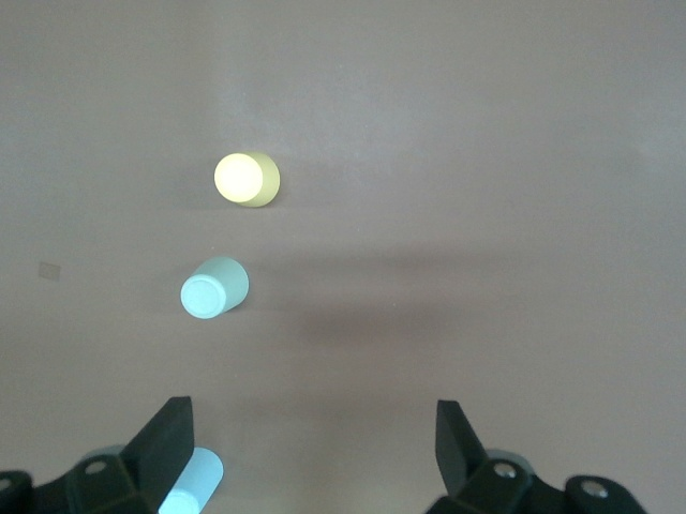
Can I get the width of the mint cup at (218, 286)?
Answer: Maybe 66 mm.
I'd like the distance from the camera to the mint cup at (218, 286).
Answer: I'd say 501 mm.
